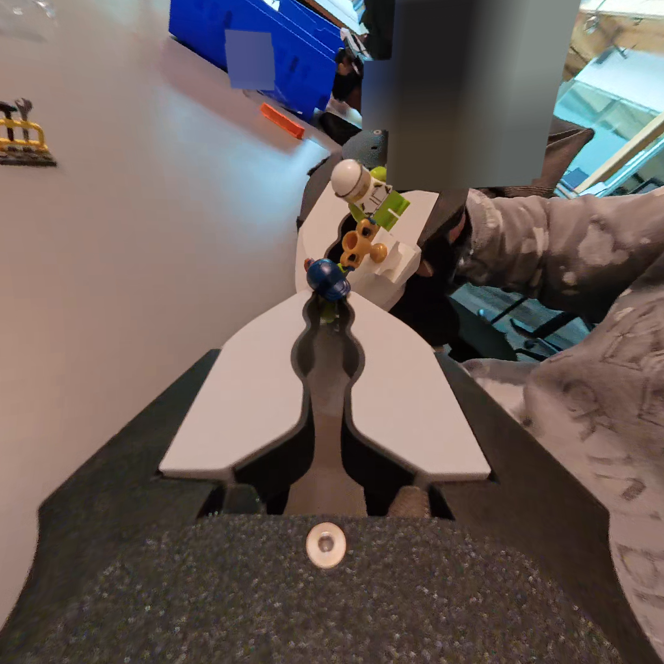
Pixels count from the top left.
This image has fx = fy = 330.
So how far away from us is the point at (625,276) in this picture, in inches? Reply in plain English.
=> The point at (625,276) lies at roughly 12.5 in from the camera.
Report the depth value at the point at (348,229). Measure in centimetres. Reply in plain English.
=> Looking through the camera, the point at (348,229) is about 18.0 cm away.
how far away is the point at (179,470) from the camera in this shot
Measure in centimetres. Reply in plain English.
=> The camera is separated from the point at (179,470) by 6.4 cm.
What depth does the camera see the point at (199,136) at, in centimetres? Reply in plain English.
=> Relative to the camera, the point at (199,136) sits at a depth of 36.2 cm.
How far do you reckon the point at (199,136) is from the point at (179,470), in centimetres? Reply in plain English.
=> A string stretched from the point at (199,136) to the point at (179,470) would measure 40.7 cm.
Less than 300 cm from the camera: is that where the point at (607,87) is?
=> No.
